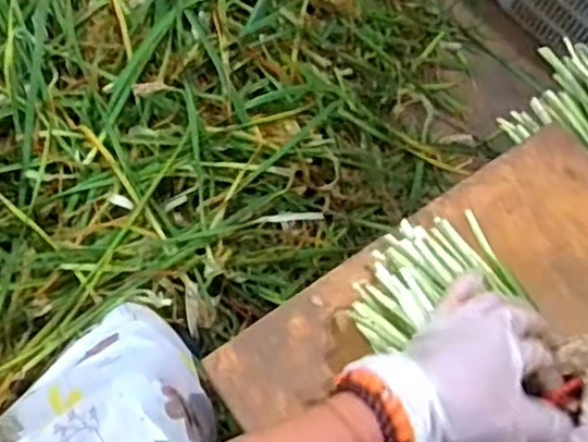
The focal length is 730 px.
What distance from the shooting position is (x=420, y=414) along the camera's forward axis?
415mm

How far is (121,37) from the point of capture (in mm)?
913

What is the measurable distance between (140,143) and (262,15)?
0.851 ft

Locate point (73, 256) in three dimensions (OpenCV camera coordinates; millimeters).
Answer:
(-264, 42, 845)

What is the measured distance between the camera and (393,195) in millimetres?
1088

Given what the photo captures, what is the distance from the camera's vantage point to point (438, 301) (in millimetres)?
519

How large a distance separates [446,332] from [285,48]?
0.63 m

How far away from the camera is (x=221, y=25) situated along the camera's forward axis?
0.95 m

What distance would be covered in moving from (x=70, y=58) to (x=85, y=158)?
14.0 centimetres

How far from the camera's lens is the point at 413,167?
1141 millimetres

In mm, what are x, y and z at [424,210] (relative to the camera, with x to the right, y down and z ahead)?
(105, -10, 630)

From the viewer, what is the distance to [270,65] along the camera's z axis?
98.3 centimetres

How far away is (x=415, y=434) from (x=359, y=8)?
0.89 metres

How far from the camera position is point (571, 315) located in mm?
614

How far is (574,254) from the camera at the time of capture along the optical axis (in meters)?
0.63

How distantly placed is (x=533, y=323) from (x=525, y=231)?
154 millimetres

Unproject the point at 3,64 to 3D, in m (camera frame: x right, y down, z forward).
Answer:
(-0.379, -0.203, 0.895)
